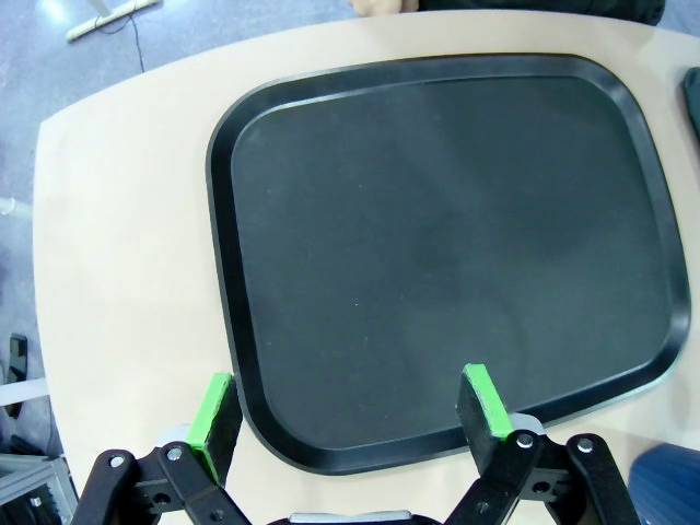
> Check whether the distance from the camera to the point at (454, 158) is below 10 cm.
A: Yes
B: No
B
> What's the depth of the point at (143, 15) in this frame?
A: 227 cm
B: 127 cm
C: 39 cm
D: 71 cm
B
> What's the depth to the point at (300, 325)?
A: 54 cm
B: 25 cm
B
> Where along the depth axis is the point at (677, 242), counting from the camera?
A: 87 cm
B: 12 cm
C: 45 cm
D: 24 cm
D
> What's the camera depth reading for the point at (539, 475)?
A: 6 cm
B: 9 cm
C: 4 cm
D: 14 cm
B
